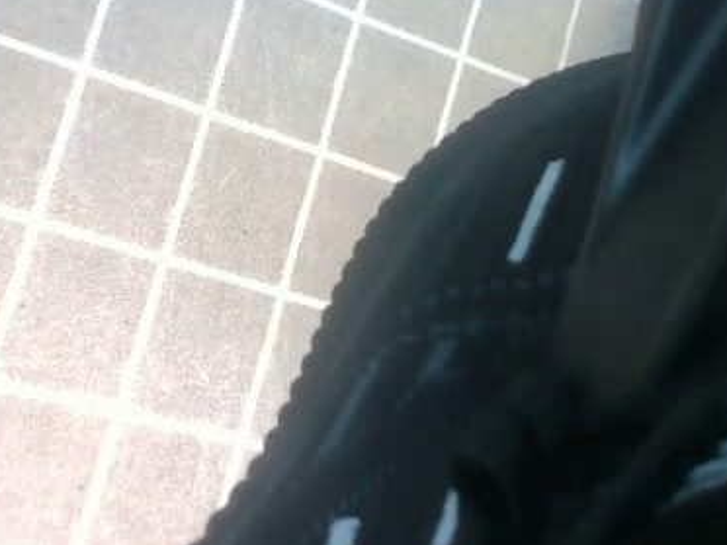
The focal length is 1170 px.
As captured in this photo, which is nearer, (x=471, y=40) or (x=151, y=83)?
(x=151, y=83)

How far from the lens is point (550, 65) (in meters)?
0.42

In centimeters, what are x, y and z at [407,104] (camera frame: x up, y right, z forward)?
(5.7, 1.5, 39.6)

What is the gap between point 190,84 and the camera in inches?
14.59

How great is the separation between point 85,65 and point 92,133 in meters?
0.02

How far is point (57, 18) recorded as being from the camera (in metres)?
0.36

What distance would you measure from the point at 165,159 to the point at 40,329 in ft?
0.21

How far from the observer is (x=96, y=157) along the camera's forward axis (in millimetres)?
360

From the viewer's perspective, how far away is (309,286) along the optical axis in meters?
0.38

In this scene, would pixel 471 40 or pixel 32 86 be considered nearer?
pixel 32 86

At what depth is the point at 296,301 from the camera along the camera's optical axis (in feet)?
1.25

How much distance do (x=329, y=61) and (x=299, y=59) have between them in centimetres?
1.0

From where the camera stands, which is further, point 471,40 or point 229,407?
point 471,40

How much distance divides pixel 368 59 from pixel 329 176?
0.04 metres

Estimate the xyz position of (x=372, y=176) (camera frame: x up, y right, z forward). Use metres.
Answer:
(0.032, 0.003, 0.391)

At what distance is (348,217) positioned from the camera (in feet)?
1.27

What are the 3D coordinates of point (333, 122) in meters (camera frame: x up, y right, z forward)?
(0.050, -0.010, 0.387)

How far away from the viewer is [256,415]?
1.230 ft

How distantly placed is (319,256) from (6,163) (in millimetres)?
99

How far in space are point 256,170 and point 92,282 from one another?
0.06 m

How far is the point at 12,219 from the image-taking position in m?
0.35
